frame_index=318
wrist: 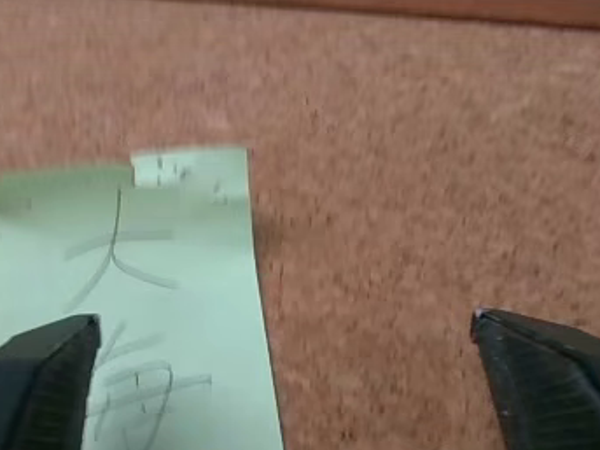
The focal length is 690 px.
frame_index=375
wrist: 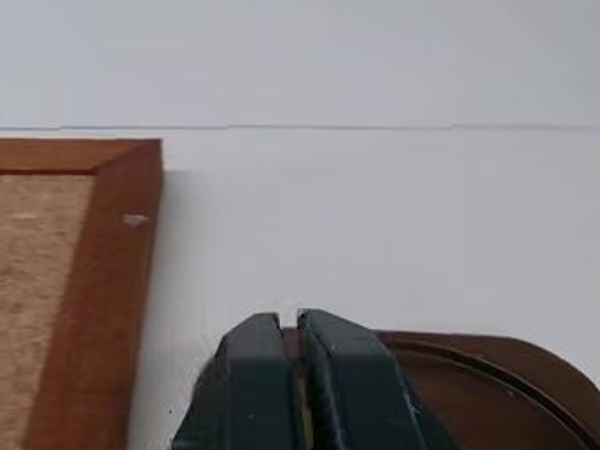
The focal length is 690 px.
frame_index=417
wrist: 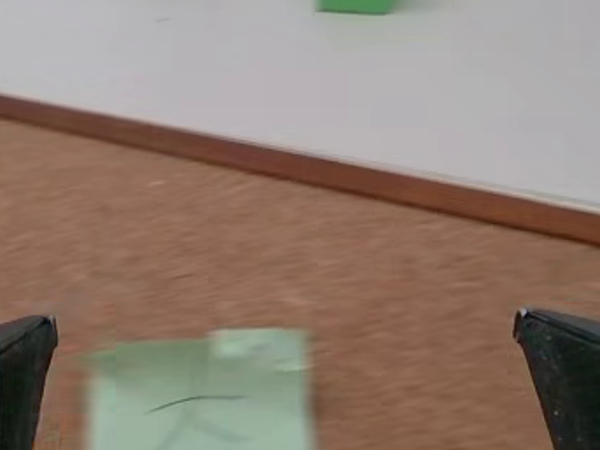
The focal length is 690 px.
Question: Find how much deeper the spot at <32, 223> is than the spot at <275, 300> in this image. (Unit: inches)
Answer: That's about 1.2 inches.

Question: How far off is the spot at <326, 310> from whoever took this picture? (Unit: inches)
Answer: Looks like 7.7 inches.

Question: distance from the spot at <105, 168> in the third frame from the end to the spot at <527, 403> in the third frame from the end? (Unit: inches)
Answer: Approximately 3.4 inches.

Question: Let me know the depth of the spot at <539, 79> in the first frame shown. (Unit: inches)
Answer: About 7.1 inches.

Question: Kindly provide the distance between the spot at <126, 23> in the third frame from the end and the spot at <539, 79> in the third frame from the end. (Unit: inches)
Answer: roughly 4.7 inches

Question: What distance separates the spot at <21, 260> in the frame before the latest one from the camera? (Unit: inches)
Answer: Depth: 6.7 inches.

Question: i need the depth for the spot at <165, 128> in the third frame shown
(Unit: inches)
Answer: I'd estimate 11.4 inches.

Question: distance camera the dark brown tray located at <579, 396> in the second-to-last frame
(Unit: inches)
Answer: It's 6.1 inches away.

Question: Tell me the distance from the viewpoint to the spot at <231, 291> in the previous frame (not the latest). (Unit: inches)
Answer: Roughly 7.1 inches.

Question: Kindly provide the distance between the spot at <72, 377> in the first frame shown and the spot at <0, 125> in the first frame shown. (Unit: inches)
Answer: I get 4.3 inches.

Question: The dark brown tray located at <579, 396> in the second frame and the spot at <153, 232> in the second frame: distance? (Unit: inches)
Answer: 4.4 inches or so.

